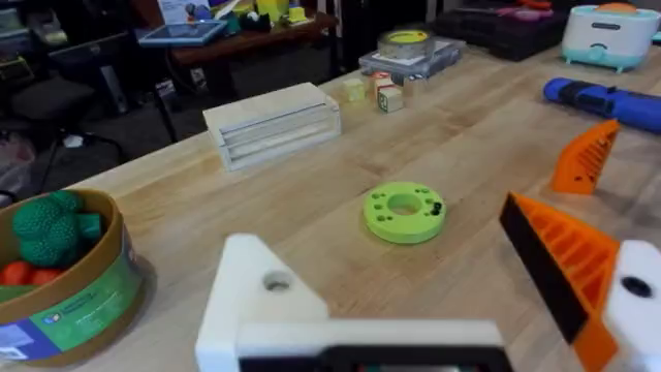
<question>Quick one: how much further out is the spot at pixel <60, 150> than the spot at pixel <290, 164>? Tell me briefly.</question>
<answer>198.8cm behind.</answer>
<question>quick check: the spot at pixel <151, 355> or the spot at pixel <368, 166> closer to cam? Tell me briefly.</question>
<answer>The spot at pixel <151, 355> is nearer.</answer>
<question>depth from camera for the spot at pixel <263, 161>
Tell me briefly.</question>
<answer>The camera is 55.1cm from the spot at pixel <263, 161>.</answer>
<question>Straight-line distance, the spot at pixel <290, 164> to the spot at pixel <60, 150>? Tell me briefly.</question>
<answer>About 265.3cm, straight-line.</answer>
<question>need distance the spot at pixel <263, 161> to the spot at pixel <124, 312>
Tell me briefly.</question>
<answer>Best guess: 27.8cm.</answer>
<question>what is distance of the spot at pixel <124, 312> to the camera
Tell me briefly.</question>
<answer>Depth: 33.3cm.</answer>
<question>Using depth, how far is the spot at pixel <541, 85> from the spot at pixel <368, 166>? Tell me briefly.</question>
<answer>The distance is about 38.3cm.</answer>
